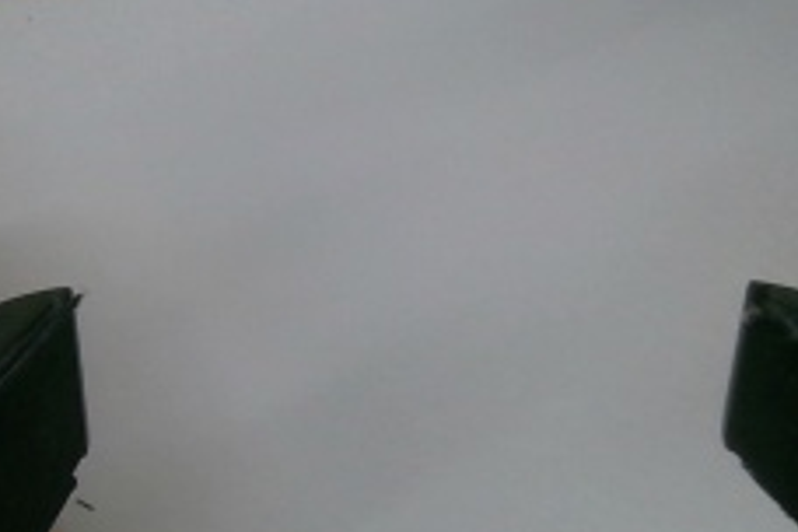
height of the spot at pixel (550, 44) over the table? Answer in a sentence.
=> It's 0 centimeters up.
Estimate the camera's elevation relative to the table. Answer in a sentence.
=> The camera is at 22 centimeters.
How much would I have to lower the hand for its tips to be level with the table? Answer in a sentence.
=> The drop is 13 centimeters.
